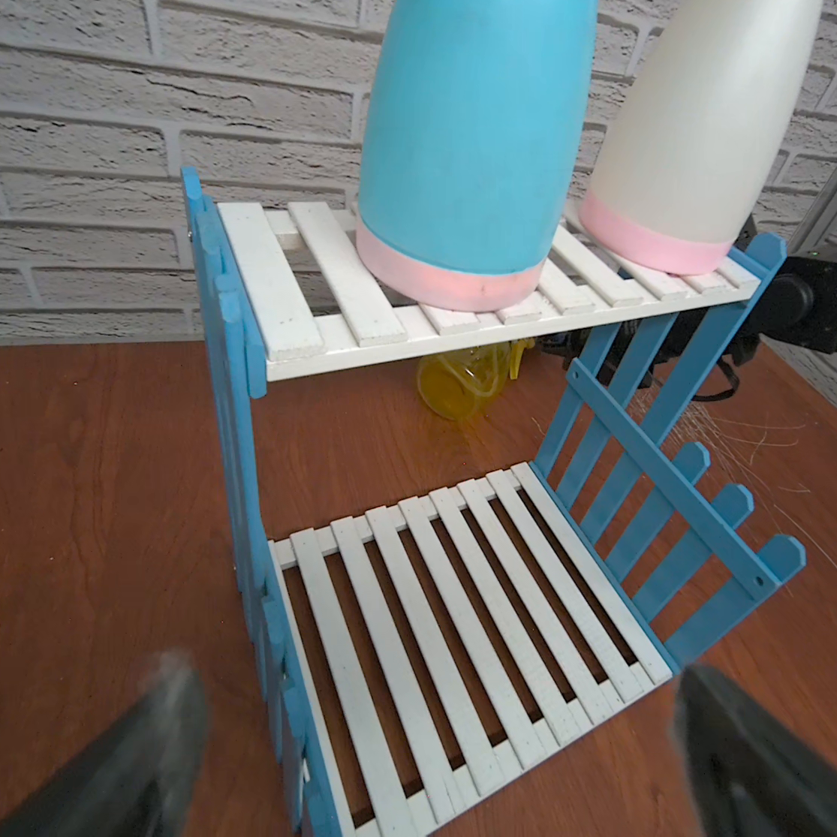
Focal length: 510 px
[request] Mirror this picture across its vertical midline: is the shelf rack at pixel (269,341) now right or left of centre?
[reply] Right.
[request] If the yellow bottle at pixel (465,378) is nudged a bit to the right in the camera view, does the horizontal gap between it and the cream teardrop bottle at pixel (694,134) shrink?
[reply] Yes.
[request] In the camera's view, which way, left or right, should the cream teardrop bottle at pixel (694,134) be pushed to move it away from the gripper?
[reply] Right.
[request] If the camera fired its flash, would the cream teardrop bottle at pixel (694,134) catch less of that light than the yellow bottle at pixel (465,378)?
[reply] No.
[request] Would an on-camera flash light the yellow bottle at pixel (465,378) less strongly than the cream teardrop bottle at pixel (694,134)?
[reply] Yes.
